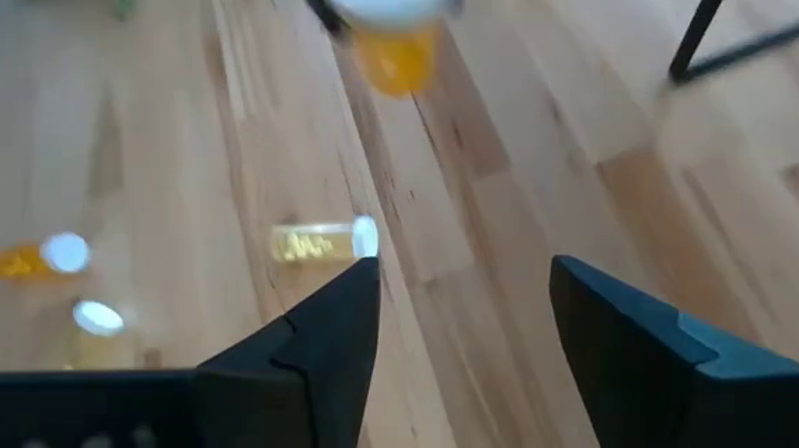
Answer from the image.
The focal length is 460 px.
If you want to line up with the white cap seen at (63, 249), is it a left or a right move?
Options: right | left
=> left
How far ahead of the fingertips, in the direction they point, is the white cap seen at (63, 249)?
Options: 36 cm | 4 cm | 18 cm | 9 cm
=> 18 cm
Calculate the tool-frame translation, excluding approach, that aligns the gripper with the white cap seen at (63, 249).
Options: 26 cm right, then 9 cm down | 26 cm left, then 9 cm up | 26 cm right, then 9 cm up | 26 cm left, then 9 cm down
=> 26 cm left, then 9 cm down
